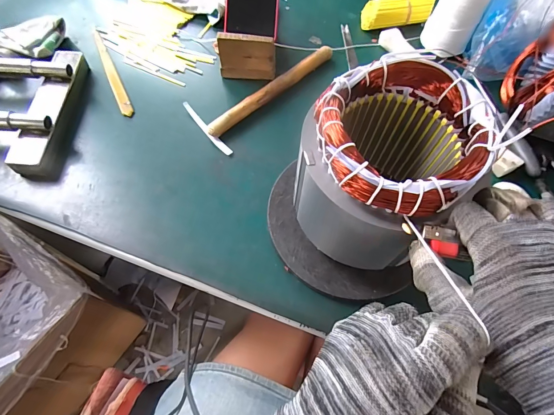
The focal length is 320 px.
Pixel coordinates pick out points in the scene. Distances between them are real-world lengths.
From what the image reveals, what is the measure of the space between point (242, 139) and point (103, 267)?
32.89 inches

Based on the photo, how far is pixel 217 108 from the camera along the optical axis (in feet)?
1.55

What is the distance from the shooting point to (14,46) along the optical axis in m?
0.48

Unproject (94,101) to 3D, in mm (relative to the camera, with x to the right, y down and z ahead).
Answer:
(-268, -155, 472)

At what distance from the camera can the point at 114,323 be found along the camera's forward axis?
2.710 feet

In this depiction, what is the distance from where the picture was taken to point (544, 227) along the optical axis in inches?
7.95

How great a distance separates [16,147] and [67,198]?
0.09 meters

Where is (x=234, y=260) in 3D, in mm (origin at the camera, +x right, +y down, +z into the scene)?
(-49, 60, 366)

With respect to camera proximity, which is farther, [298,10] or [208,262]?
[298,10]

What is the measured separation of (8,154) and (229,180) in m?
0.26

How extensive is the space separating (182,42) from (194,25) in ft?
0.15

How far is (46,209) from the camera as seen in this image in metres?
0.38

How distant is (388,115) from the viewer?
0.31 metres

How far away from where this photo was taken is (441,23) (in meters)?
0.52

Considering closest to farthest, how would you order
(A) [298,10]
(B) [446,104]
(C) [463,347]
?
(C) [463,347] → (B) [446,104] → (A) [298,10]

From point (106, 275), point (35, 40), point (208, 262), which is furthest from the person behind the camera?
point (106, 275)

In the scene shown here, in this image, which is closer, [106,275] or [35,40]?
[35,40]

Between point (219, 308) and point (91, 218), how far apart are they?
708 millimetres

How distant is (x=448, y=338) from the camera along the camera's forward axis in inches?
6.02

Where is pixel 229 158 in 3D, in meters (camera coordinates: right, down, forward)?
(-0.064, -0.066, 0.431)

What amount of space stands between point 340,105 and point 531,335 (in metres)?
0.19

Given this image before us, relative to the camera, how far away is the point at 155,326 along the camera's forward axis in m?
0.99

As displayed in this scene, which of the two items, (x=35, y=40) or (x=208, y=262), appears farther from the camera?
(x=35, y=40)
